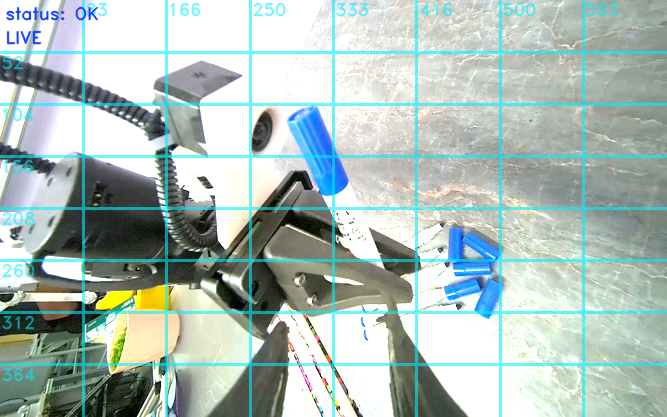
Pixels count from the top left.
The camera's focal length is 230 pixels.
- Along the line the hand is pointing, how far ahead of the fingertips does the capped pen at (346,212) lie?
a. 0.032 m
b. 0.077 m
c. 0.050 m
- a.
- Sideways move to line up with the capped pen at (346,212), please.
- Right by 0.006 m.
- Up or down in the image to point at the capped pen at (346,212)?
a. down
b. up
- b.
